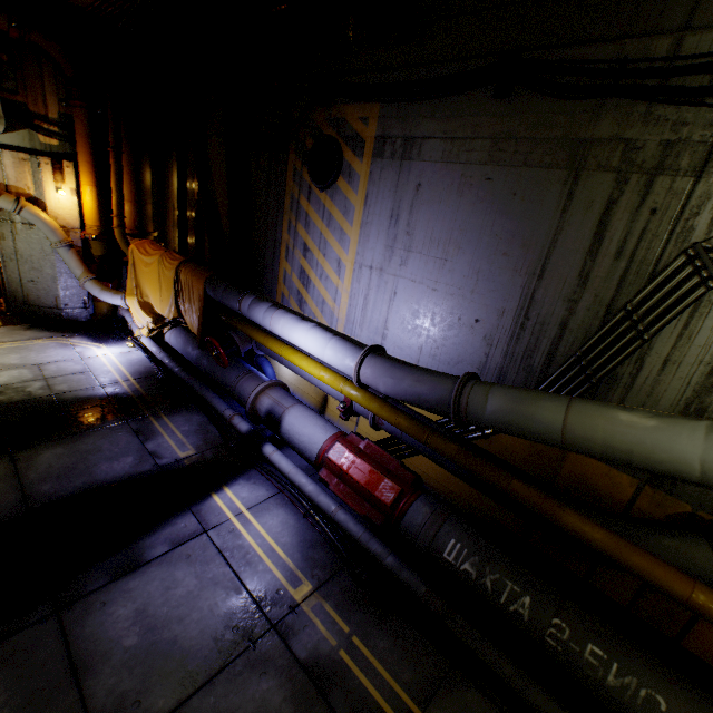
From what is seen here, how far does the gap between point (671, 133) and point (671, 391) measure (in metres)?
2.42

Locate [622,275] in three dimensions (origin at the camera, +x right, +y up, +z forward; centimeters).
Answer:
(273, 83, 366)

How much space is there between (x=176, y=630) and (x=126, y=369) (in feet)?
20.0

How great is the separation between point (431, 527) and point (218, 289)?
5565 mm

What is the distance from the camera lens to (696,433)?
2619 millimetres

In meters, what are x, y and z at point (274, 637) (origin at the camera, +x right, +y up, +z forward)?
(-0.83, -2.87, 3.63)

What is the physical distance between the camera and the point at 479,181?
4453mm

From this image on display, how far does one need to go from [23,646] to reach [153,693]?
1293mm

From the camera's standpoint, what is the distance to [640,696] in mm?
3117

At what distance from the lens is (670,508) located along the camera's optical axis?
3.72 metres

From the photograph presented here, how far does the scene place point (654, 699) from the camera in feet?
10.1

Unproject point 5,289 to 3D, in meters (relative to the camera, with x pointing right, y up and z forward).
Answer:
(-9.10, 1.74, 9.23)

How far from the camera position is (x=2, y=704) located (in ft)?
9.43

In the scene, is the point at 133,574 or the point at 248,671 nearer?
the point at 248,671

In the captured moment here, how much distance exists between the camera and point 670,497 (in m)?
3.71

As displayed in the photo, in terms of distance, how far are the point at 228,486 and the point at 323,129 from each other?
5.98m

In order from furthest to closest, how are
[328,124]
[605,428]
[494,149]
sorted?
[328,124], [494,149], [605,428]

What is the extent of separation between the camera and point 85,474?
5.13m

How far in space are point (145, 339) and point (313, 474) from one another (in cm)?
601

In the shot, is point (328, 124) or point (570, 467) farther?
point (328, 124)

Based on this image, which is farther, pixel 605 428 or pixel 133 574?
pixel 133 574

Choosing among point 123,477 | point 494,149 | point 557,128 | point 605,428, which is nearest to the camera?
point 605,428

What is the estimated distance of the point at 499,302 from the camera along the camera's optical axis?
4539mm
